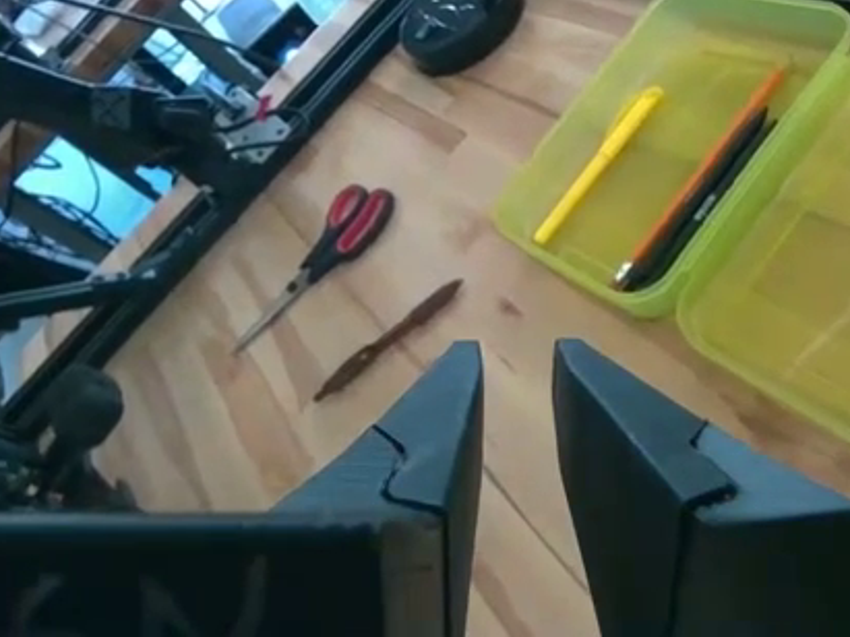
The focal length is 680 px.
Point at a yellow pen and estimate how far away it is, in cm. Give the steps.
Position in the image: (650, 96)
Opposite edges: (539, 242), (657, 87)
Size in pixels = √((657 − 539)² + (242 − 87)²) = 195 px
Actual size ≈ 13.6 cm
Distance from the camera = focal length × actual size / size in pixels = 680 × 13.6 / 195 = 47.4 cm
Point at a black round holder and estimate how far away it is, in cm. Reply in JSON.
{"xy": [458, 25], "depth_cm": 62.3}
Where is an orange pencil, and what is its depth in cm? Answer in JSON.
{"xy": [770, 85], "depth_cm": 42.1}
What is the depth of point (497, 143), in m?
0.546
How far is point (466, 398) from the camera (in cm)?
8.2
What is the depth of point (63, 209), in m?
1.681
